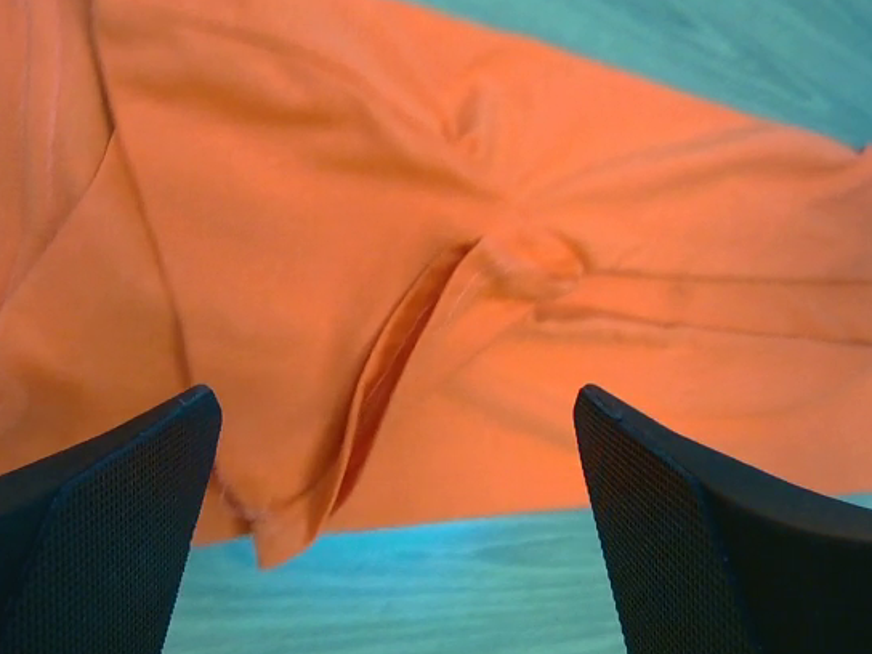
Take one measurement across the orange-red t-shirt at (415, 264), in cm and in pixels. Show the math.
Actual span ≈ 21.7 cm
Endpoints: (415, 7), (415, 523)
Span in pixels = 523 - 7 = 516 px
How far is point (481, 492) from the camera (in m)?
0.29
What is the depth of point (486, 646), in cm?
29.5
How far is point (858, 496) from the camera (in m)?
0.44
